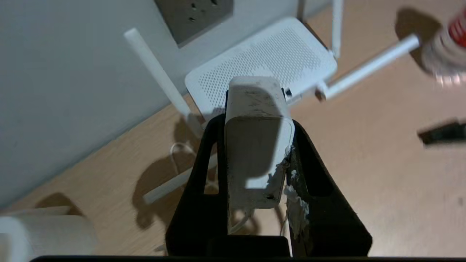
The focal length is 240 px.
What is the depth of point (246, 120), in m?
0.097
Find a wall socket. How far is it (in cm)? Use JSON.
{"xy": [194, 15], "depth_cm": 26.4}
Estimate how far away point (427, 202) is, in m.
0.305
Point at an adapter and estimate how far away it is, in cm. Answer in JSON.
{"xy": [256, 138], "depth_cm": 10.1}
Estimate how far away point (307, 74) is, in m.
0.326
